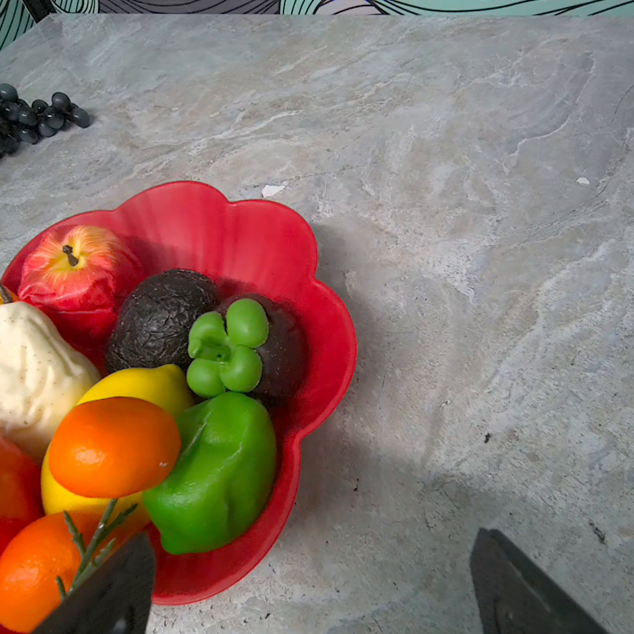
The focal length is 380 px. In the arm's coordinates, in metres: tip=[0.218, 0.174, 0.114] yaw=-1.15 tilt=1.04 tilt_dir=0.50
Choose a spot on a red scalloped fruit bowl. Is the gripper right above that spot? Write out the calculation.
Red scalloped fruit bowl: pixel (223, 223)
Spot straight below the gripper: (338, 572)
Gap right in the image ≈ -0.067 m
Gap up in the image ≈ 0.195 m
Image right, in the arm's axes = (cos(yaw), sin(yaw)) = (cos(-1.15), sin(-1.15)) = (0.408, -0.913)
Image up, in the arm's axes = (-sin(yaw), cos(yaw)) = (0.913, 0.408)
Move = gap right × image right + gap up × image up = -0.067 × (0.408, -0.913) + 0.195 × (0.913, 0.408) = (0.151, 0.141) m
Target = tip + move = (0.218, 0.174) + (0.151, 0.141) = (0.369, 0.315) m
Distance to move = √(0.151² + 0.141²) = 0.207 m
Lined up (within 0.02 m)? 0.207 ≥ 0.02, so no
